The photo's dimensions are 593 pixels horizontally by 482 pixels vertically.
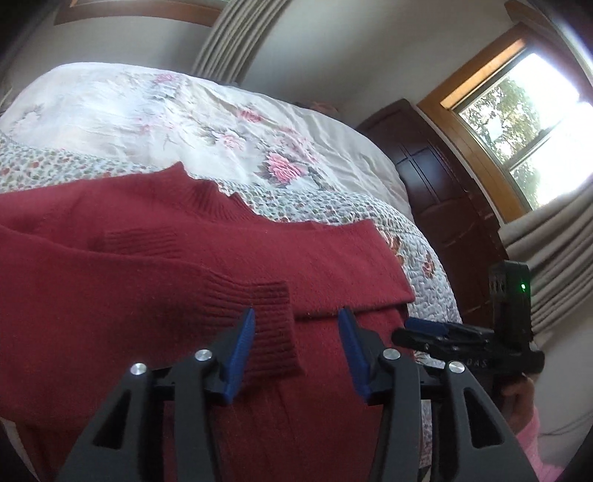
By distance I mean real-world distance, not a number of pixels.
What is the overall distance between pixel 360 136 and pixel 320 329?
1087mm

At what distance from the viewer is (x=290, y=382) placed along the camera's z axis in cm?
15.3

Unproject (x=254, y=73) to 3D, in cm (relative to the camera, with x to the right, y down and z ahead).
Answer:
(-30.2, -127.0, 122.2)

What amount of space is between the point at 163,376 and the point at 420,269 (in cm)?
56.7

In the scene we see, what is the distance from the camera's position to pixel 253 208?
0.399 meters

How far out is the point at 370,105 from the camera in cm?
145.9

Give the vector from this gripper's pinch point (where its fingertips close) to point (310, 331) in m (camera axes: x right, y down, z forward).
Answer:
(0.012, 0.033, 0.059)

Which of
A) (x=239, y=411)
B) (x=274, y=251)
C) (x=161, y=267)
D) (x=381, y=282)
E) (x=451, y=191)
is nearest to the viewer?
(x=239, y=411)

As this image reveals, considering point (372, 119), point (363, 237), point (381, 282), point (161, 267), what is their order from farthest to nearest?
point (372, 119) → point (363, 237) → point (381, 282) → point (161, 267)

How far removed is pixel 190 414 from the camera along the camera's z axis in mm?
46

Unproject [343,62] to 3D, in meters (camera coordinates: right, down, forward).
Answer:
(0.364, -1.493, 1.300)

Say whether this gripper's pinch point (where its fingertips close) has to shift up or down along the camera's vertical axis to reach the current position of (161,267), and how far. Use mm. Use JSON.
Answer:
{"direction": "up", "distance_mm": 24}

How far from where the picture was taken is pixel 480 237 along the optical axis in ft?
2.689

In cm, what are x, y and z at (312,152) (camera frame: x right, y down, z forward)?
(6.4, -39.6, 83.7)

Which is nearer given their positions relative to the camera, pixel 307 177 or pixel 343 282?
pixel 343 282

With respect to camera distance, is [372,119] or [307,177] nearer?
[307,177]

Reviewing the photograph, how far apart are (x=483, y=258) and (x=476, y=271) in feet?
0.246

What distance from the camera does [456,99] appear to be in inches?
38.02

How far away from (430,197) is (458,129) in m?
0.536

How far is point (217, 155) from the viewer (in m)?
0.576

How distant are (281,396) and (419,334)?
138 millimetres

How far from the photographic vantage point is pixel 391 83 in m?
1.295

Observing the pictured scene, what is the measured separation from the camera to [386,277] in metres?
0.302

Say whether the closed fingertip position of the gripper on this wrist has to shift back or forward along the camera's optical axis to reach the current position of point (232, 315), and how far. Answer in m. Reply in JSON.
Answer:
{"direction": "forward", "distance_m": 0.026}

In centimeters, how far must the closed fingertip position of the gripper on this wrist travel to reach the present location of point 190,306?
7.5

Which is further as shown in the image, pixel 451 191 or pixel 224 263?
pixel 451 191

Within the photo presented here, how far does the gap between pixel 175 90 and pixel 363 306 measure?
36.14 inches
